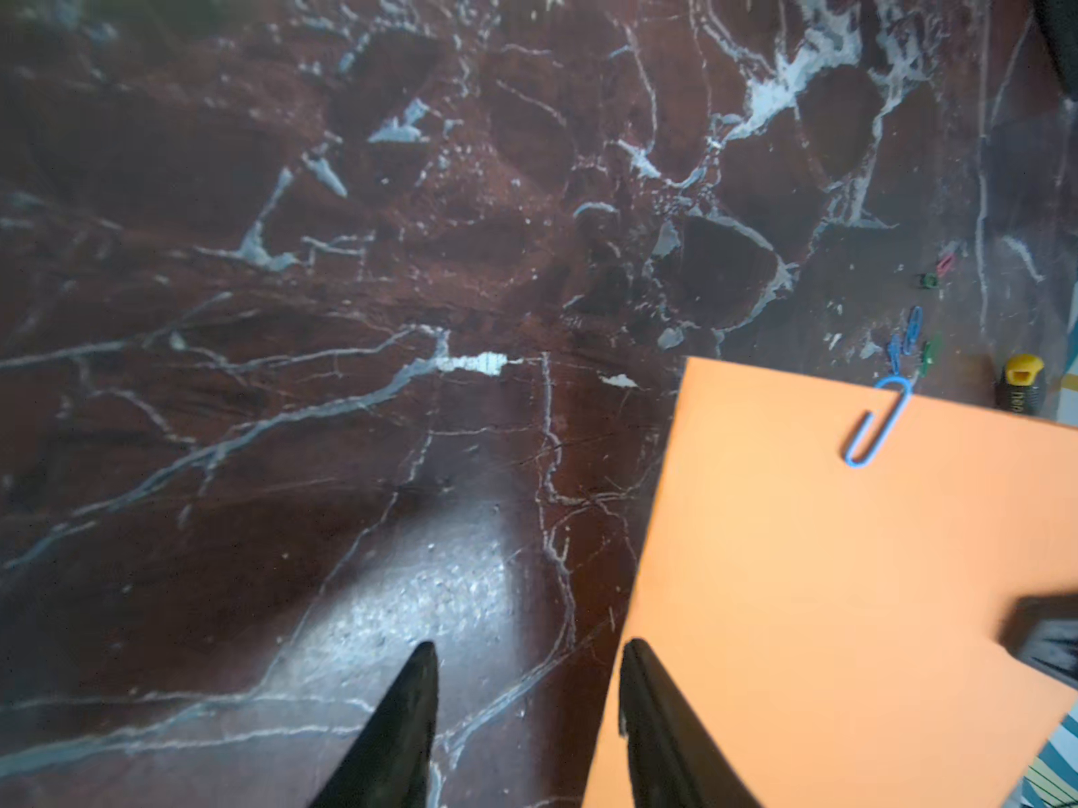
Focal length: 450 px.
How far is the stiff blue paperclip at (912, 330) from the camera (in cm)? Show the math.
Actual span ≈ 2.9 cm
Endpoints: (908, 355), (918, 306)
Apparent span = √((918 - 908)² + (355 - 306)²) = 50 px
Distance from the camera = focal length · actual span / apparent span = 450 · 2.9 / 50 = 26.1 cm
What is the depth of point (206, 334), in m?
0.093
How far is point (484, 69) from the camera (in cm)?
11.8
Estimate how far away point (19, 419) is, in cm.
8.0
